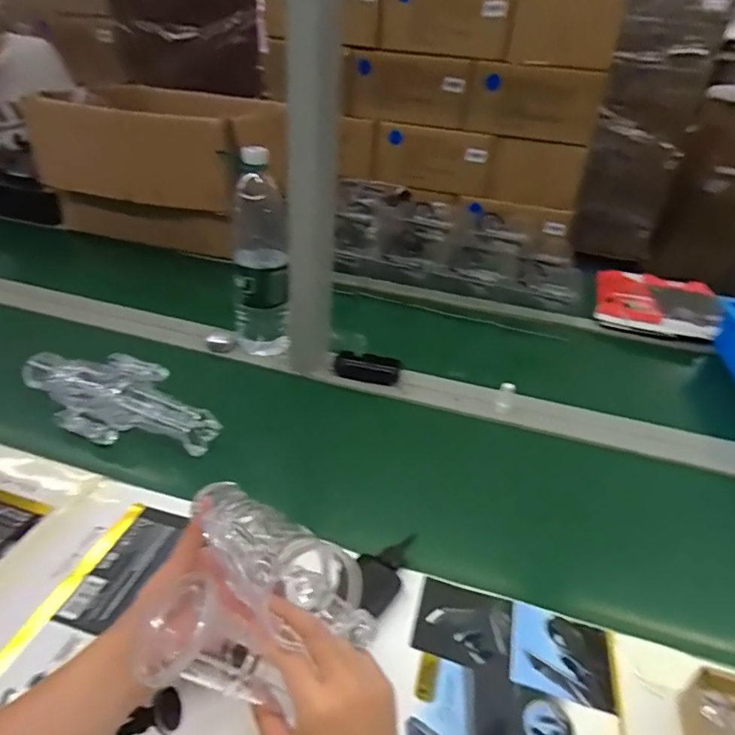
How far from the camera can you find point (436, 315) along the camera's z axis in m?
1.128

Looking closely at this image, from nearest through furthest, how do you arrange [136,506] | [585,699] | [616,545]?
[585,699] < [136,506] < [616,545]

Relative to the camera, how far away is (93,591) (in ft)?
1.626

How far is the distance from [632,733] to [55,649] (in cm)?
49.5

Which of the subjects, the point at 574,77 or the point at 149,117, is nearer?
the point at 149,117

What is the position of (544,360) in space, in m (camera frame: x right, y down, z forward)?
(0.373, -0.015, 1.082)

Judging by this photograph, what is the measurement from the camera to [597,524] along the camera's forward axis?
2.662 feet

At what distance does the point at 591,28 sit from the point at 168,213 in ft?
4.160

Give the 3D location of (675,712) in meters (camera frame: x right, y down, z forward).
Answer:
(0.260, 0.292, 0.434)

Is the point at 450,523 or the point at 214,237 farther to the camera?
the point at 214,237

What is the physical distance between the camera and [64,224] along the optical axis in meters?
1.358

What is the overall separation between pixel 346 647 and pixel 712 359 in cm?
100.7

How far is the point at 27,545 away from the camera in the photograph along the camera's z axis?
523mm

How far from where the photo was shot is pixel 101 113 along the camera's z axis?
1152 millimetres

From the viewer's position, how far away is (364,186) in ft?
4.342

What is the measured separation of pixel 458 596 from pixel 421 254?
82.7 centimetres

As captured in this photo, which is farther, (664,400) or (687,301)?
(687,301)

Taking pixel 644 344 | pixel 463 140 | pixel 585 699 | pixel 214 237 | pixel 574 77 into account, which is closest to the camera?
pixel 585 699

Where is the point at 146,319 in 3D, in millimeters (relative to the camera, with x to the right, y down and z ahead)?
(-419, -90, 971)

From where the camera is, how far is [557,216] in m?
1.807

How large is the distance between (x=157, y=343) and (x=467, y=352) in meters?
0.624

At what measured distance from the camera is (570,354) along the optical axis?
1.068 m

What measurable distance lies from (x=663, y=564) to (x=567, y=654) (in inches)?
15.60
